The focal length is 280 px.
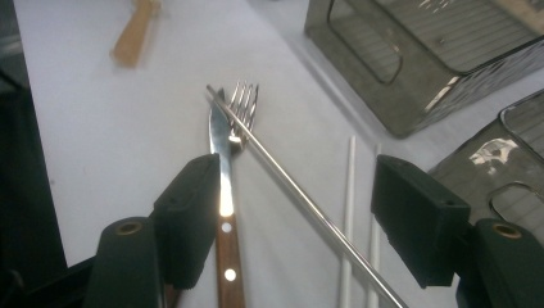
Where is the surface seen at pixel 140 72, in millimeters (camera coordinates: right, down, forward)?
(-113, -70, 239)

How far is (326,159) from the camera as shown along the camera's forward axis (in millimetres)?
215

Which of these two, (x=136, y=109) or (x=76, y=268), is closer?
(x=76, y=268)

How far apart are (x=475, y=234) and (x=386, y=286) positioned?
13.0 cm

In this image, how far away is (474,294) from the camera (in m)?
0.06

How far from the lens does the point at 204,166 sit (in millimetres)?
89

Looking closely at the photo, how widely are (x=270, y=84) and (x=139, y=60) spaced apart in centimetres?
11.7

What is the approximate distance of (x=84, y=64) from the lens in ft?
0.78

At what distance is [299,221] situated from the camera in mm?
190

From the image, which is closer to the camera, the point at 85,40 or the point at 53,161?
the point at 53,161

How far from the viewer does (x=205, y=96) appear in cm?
23.4

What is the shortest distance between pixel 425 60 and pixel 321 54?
0.12 metres

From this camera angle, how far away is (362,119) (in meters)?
0.24

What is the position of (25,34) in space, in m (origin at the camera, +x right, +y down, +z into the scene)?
(-0.220, -0.107, 0.248)

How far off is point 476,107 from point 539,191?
0.453 feet

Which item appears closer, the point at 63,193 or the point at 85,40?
the point at 63,193

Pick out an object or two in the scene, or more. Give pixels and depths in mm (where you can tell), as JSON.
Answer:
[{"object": "fork", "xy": [244, 102], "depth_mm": 234}, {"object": "long steel rod", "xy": [298, 193], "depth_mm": 198}, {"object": "steak knife", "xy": [225, 193]}]

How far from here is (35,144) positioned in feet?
0.77
